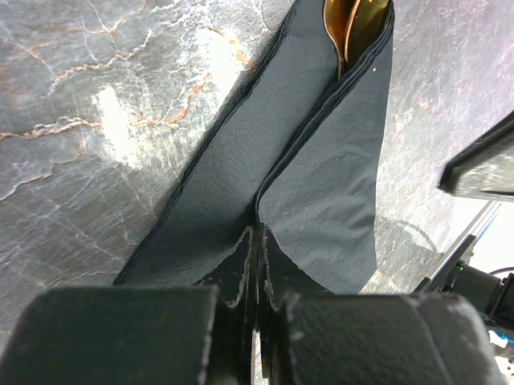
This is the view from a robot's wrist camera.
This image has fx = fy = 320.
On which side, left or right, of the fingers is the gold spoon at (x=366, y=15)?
right

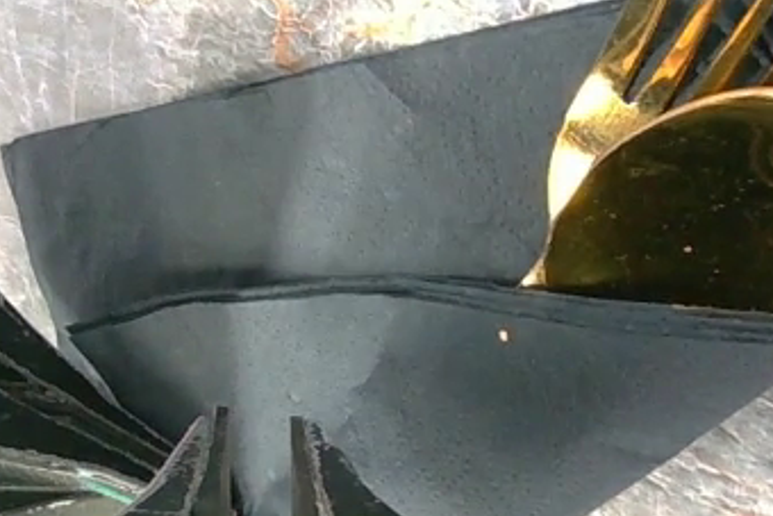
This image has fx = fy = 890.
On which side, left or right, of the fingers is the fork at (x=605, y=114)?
right

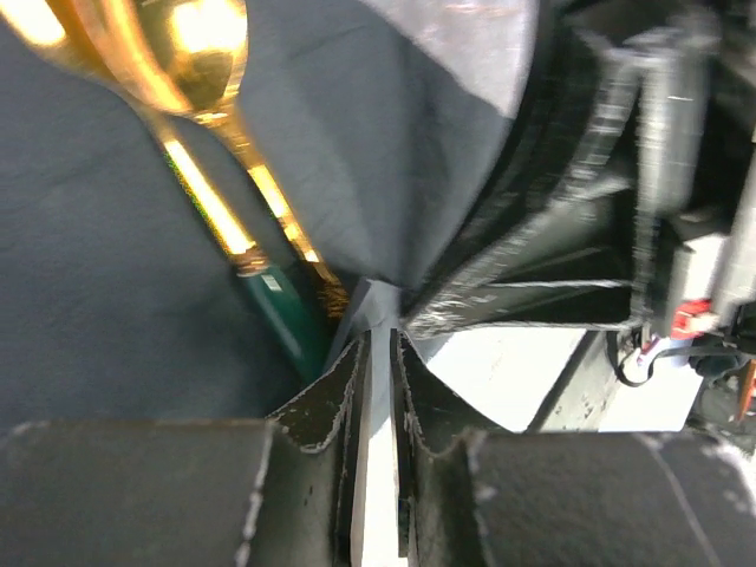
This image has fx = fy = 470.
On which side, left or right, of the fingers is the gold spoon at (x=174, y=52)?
left

